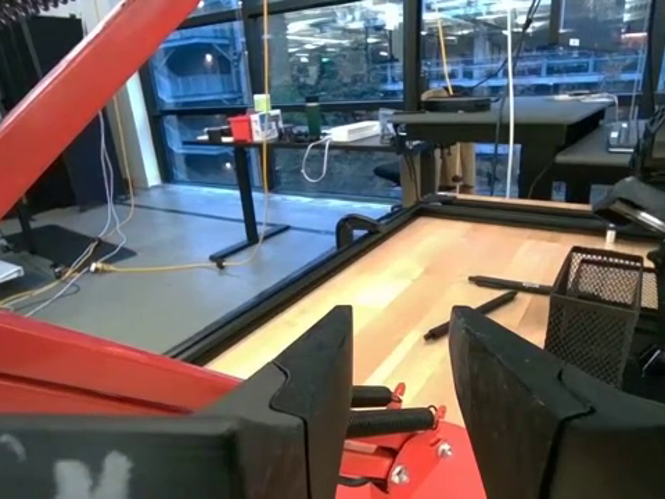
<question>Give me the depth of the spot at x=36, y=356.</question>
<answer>Approximately 0.10 meters.</answer>
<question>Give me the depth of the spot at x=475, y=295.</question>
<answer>Approximately 0.52 meters.</answer>
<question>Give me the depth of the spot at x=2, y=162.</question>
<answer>Approximately 0.09 meters.</answer>
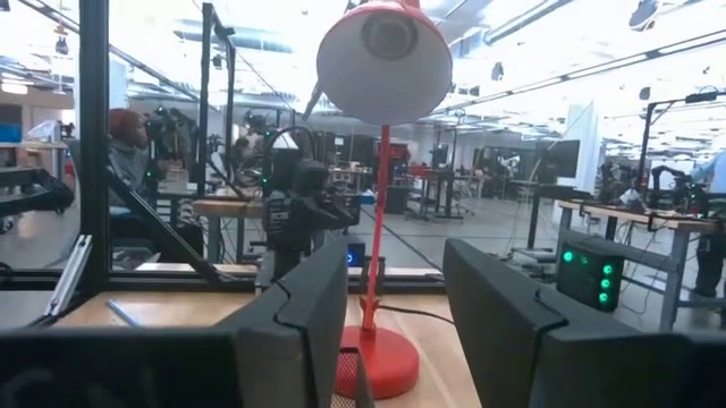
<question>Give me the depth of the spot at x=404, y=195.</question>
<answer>Approximately 5.34 meters.</answer>
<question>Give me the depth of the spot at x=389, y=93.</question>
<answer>Approximately 0.42 meters.</answer>
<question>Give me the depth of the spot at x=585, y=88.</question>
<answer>Approximately 4.27 meters.</answer>
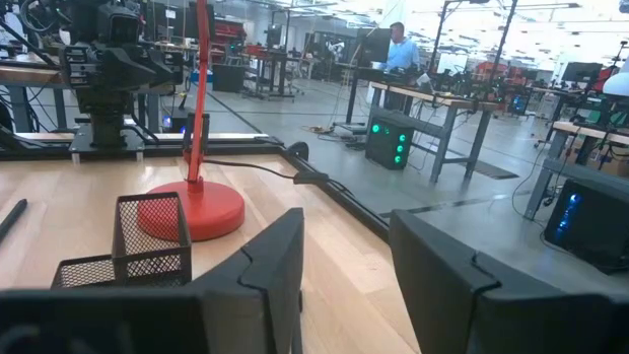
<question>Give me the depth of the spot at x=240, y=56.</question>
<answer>Approximately 4.86 meters.</answer>
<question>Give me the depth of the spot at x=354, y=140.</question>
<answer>Approximately 4.13 meters.</answer>
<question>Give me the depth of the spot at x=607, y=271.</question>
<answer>Approximately 2.04 meters.</answer>
